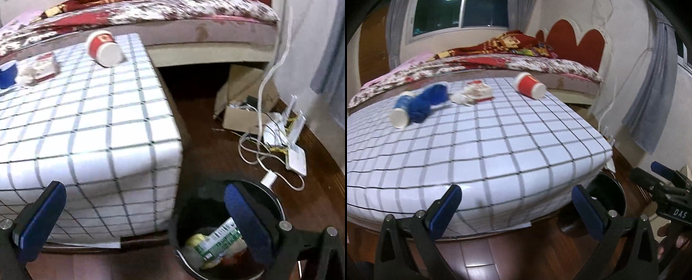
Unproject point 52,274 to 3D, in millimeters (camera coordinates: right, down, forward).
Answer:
(-337, 420, 396)

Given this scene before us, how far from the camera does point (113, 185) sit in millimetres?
221

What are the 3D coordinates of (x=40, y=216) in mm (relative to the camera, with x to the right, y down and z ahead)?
(-60, 38, 70)

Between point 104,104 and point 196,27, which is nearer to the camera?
point 104,104

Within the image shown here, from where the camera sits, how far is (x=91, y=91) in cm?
28.9

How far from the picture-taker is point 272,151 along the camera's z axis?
76.5 cm

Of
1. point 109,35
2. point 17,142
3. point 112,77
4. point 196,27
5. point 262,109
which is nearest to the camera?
point 17,142

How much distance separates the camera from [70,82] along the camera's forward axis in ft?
1.063

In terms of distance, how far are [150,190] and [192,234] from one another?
34.7cm

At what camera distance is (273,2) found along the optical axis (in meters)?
0.687

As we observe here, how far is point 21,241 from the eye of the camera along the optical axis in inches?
2.07

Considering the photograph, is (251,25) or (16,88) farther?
(251,25)

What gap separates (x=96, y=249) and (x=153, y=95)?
0.430 metres

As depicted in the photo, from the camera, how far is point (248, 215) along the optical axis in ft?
0.287

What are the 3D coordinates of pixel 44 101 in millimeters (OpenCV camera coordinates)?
(-220, -64, 276)

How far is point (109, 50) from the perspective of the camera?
33.4cm

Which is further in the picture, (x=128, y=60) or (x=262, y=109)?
(x=262, y=109)

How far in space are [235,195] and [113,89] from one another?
9.98 inches

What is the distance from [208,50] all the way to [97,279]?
931 millimetres

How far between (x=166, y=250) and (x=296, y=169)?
22.64 inches

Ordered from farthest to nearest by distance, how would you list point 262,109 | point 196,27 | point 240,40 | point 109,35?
point 262,109, point 240,40, point 196,27, point 109,35

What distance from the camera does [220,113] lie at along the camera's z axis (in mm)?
957

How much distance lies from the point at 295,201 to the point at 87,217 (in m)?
0.699
